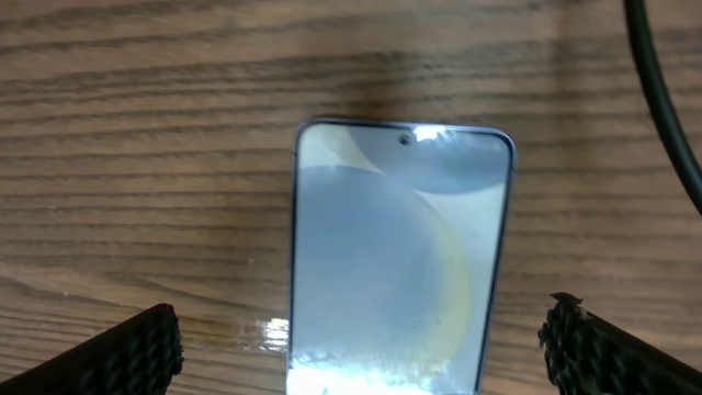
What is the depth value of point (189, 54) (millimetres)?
124 mm

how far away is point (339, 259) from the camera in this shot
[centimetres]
13.1 cm

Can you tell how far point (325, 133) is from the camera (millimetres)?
121 mm

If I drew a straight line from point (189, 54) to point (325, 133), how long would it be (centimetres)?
5.6 cm

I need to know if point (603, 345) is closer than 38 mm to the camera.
no

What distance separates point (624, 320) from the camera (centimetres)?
14.2 cm

